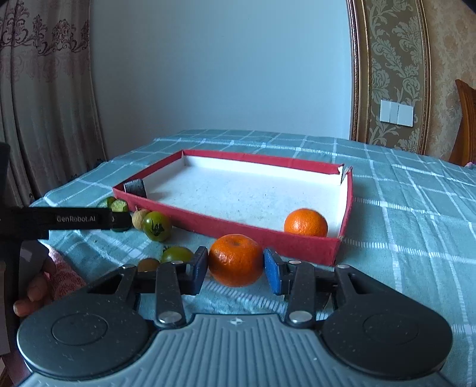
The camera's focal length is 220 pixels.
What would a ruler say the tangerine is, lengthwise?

approx. 42 mm

